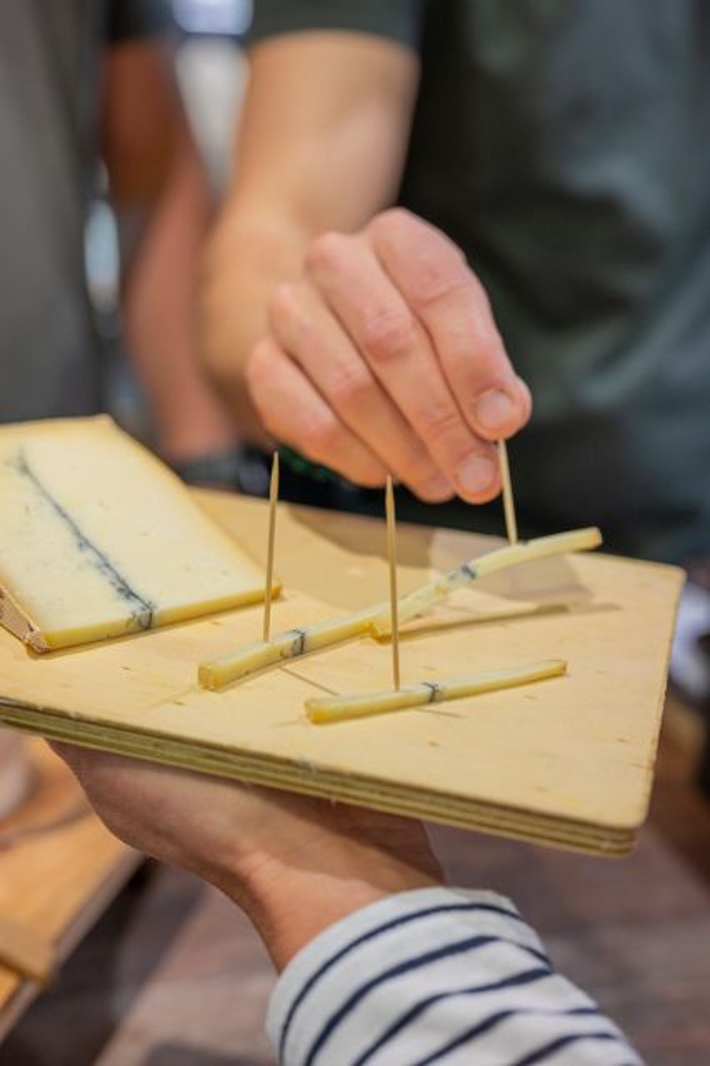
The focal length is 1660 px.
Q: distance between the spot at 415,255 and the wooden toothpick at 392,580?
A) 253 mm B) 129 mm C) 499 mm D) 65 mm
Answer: B
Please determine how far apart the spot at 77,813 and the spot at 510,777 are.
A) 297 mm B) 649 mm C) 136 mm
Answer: A
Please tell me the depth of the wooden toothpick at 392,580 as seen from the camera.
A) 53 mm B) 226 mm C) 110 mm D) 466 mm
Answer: D
